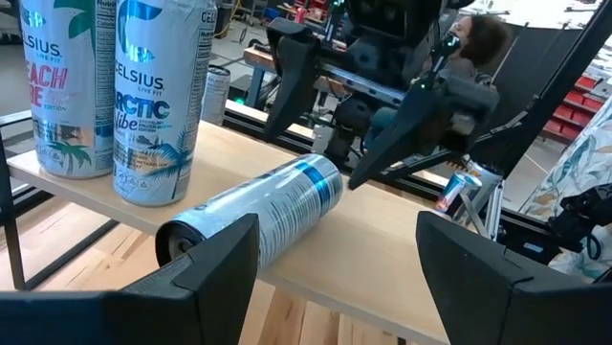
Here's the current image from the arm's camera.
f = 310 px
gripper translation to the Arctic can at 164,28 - Left 9.3 centimetres, up 7.4 centimetres and forward 9.9 centimetres.
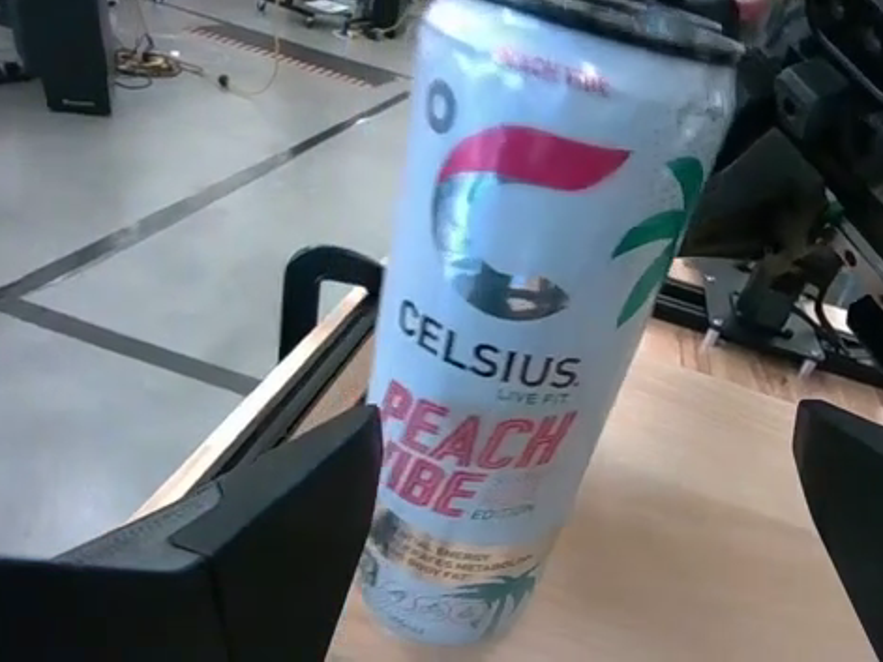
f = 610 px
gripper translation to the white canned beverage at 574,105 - Left 0.4 centimetres, up 5.6 centimetres and back 0.9 centimetres.
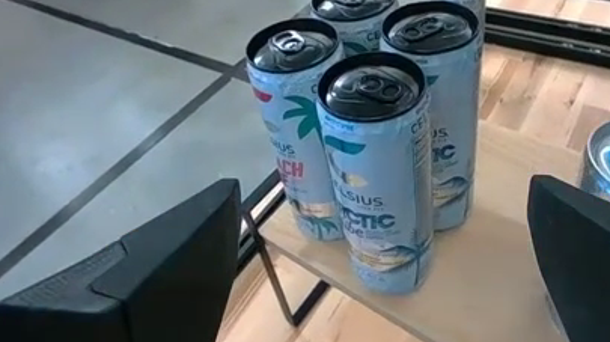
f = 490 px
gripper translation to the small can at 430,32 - Right 3.9 centimetres, up 0.9 centimetres and forward 16.6 centimetres.
